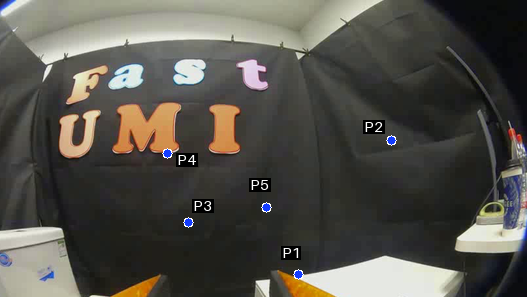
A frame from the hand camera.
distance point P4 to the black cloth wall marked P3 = 488 millimeters
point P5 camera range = 1226 millimeters
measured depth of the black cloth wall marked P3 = 1097 millimeters
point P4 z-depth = 1145 millimeters
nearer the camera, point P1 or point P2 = Point P2
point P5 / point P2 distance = 854 millimeters
